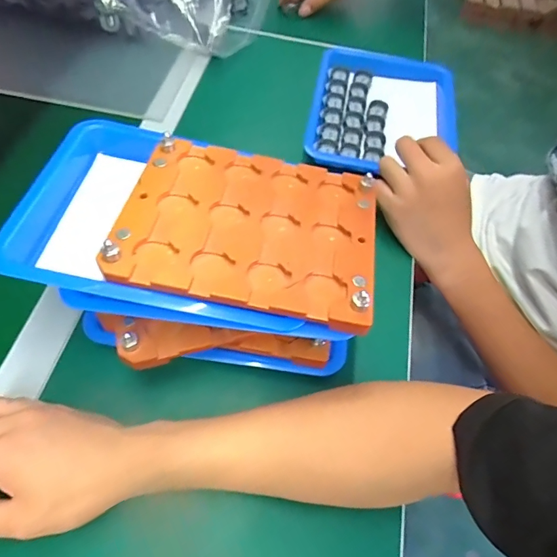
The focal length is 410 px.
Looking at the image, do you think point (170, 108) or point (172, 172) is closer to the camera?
point (172, 172)

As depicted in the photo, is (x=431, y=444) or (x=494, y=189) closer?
(x=431, y=444)

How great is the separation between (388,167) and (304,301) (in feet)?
0.699

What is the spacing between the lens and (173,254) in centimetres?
29.0

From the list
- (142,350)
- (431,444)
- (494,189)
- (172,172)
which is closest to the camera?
(431,444)

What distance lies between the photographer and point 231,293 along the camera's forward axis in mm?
277

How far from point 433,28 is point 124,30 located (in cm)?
194.6

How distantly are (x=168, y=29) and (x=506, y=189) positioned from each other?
55.2 cm

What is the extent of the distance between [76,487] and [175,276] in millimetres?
142

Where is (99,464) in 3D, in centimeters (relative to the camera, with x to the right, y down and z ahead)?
(-11.1, 11.6, 25.8)

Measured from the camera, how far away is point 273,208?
0.330 metres

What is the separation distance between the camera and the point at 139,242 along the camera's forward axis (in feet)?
0.960

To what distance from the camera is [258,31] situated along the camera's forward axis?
23.93 inches

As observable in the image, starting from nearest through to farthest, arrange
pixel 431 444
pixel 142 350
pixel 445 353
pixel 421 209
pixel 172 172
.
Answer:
1. pixel 431 444
2. pixel 142 350
3. pixel 172 172
4. pixel 421 209
5. pixel 445 353

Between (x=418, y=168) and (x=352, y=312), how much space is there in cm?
19.4

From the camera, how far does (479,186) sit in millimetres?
666

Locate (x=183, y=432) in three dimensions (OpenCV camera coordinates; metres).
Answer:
(-0.065, 0.105, 0.281)

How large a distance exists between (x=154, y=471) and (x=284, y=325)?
126 millimetres

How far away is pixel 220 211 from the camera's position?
12.58 inches

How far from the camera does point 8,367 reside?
0.343 m

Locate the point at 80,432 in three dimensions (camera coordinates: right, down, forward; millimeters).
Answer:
(-127, 99, 266)

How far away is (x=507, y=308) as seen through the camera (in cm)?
40.8

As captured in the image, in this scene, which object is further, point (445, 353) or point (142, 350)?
point (445, 353)
